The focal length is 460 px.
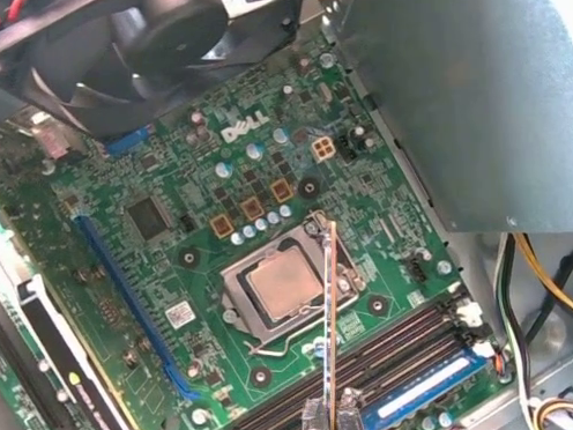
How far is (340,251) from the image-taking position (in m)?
0.251

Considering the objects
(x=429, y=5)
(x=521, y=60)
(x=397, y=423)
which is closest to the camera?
(x=521, y=60)

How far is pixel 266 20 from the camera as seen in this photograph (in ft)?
0.597

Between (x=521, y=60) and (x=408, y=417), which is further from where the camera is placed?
(x=408, y=417)

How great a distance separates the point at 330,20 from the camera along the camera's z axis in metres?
0.260

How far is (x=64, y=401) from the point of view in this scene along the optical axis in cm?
23.3

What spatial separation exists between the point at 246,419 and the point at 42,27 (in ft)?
0.673

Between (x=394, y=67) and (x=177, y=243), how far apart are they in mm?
142

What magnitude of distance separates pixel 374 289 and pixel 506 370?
9.0cm

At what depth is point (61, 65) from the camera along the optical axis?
141 millimetres

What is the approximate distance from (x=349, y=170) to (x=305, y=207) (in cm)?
3.2

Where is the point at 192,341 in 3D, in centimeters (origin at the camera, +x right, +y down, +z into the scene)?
(-5.1, 6.8, 24.5)

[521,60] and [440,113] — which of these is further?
[440,113]

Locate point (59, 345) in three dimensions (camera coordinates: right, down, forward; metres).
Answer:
(-0.086, 0.049, 0.173)

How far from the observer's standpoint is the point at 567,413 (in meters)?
0.225

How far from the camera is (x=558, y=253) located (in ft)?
0.883

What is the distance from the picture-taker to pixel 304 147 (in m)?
0.253

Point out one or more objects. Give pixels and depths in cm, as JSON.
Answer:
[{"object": "CPU socket", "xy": [282, 287], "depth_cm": 24.3}, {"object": "motherboard", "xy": [201, 178], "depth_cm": 24.9}]
